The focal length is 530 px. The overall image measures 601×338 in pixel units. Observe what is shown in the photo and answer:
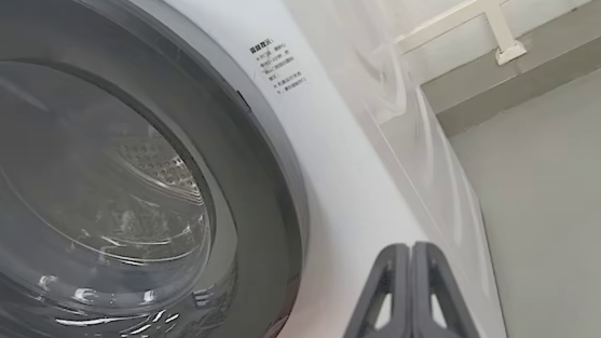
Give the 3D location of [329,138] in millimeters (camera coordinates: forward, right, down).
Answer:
(498, 27, -28)

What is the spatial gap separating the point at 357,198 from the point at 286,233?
79mm

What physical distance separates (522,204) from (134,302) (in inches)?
25.75

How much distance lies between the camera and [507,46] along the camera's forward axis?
1286 mm

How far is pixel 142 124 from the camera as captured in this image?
1.786 feet

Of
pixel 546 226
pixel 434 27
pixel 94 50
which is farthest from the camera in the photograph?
pixel 434 27

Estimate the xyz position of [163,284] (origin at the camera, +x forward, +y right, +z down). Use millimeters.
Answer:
(660, -161, 138)

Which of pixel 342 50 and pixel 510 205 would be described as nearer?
pixel 342 50

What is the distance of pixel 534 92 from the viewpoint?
4.020 feet

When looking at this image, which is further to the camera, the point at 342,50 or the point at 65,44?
the point at 342,50

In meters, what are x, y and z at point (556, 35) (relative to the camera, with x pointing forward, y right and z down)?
(1.289, 0.642, -0.343)

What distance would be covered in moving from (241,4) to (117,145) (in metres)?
0.209

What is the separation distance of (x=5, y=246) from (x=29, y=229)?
31 mm

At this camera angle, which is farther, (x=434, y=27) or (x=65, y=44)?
(x=434, y=27)

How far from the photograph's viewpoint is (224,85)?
44.5cm

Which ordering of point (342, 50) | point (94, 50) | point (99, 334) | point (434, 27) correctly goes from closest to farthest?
point (94, 50)
point (342, 50)
point (99, 334)
point (434, 27)

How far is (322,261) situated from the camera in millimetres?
566

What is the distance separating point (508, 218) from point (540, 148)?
8.68 inches

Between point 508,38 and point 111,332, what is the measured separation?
109.3 cm

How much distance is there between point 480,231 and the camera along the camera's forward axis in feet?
2.785

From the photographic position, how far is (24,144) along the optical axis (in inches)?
23.69

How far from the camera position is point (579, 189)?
857mm

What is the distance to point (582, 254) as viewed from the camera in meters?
0.731
